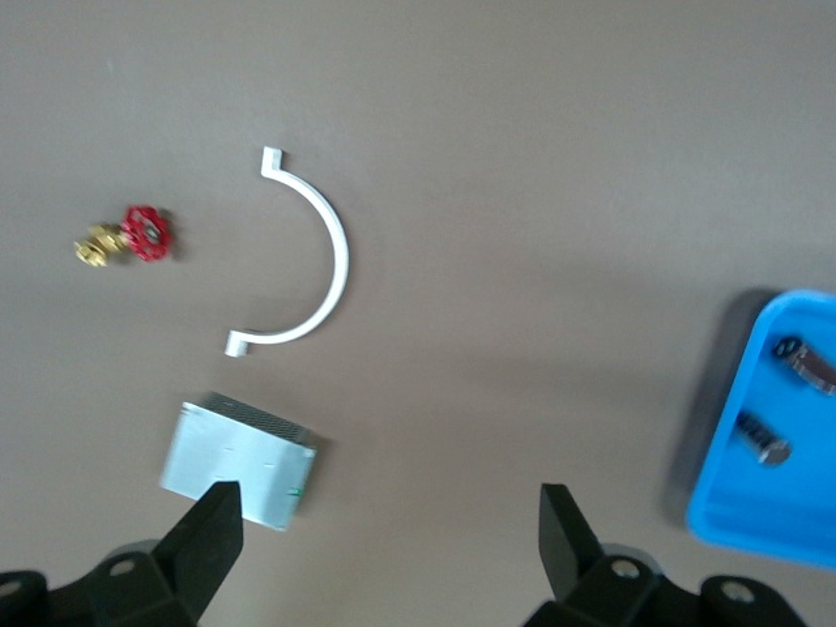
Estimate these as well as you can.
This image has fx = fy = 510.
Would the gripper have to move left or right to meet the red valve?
left
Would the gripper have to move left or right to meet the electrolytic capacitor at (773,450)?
right
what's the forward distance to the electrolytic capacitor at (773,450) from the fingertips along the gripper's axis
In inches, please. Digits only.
11.3
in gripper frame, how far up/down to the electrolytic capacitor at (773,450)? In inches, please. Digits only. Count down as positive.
3.3
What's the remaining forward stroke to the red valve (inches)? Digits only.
11.6
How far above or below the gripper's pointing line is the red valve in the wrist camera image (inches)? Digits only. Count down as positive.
-4.5
